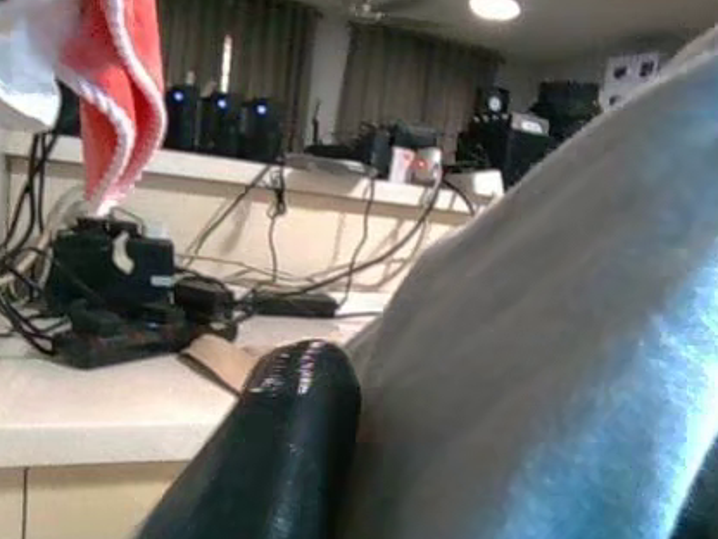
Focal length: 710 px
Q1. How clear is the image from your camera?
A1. The image is rather soft and grainy, with little fine detail.

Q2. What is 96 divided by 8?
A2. It is 12

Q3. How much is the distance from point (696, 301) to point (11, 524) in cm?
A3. 61.7

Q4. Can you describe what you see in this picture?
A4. A large grey surface and a dark rounded object fill the foreground, with a pale counter behind them holding tangled cables and black electronic devices, a red cloth hanging at the left, and dark curtains at the back.

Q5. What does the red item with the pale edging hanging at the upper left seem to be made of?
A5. It seems to be made of soft fabric.

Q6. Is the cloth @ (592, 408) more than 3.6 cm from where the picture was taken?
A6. Yes

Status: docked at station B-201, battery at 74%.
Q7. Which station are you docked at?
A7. Station B-201

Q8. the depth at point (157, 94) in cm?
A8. 48.2

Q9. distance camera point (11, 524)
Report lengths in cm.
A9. 55.9

